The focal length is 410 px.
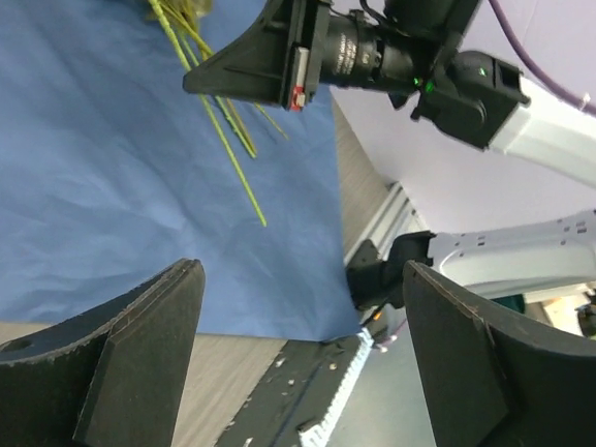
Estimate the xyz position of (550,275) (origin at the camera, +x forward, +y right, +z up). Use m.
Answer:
(0.438, 0.280, -0.058)

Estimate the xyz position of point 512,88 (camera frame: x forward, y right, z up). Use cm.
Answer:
(33.0, 18.0, 11.3)

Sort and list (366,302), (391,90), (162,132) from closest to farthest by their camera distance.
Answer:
1. (391,90)
2. (162,132)
3. (366,302)

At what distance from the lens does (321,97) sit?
712mm

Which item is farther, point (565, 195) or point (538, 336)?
point (565, 195)

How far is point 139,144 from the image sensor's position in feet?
1.43

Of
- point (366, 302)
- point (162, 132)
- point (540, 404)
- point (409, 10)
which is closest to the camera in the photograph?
point (540, 404)

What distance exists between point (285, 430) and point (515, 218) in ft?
1.95

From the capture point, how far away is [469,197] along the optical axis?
800 millimetres

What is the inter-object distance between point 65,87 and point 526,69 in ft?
2.12

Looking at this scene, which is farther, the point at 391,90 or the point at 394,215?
the point at 394,215

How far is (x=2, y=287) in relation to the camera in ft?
1.04

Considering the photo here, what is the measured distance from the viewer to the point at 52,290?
339mm

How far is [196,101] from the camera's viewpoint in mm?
509

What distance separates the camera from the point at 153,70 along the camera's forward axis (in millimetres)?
474

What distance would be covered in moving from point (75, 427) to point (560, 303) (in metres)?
1.58

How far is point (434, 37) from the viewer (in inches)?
12.61

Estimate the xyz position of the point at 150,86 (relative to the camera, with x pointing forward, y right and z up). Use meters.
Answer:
(0.465, -0.169, 0.157)

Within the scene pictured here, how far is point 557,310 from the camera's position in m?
1.32

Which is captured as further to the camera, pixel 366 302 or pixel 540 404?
pixel 366 302

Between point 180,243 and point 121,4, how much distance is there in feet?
0.94

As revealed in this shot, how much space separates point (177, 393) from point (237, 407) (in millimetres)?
339

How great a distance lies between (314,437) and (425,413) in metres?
0.28
